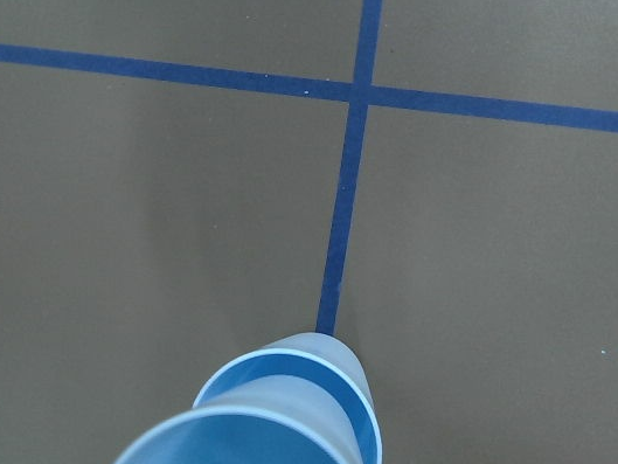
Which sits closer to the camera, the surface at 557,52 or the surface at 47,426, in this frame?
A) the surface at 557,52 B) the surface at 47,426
A

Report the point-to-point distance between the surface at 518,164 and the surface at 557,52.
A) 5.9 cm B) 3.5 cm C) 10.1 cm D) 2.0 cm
A

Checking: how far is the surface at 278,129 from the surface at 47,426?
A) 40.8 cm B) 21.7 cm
B

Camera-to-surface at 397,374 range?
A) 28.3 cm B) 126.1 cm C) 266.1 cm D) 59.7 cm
A

